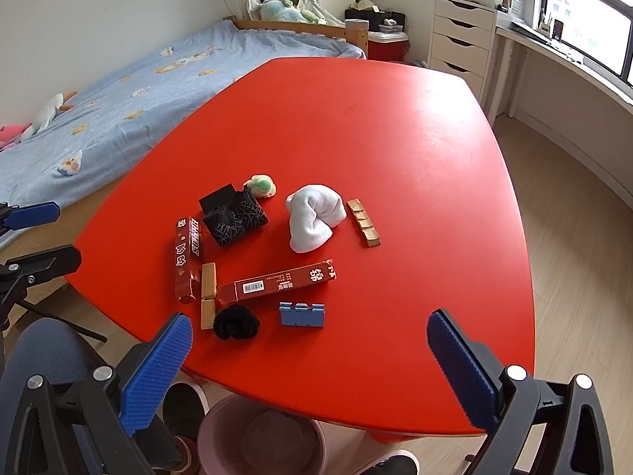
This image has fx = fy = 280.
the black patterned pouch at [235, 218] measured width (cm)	5
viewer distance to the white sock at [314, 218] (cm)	23
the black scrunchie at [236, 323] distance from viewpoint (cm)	19
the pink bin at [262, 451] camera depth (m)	0.47
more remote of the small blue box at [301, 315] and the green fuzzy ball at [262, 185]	green fuzzy ball
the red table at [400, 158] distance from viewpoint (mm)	329
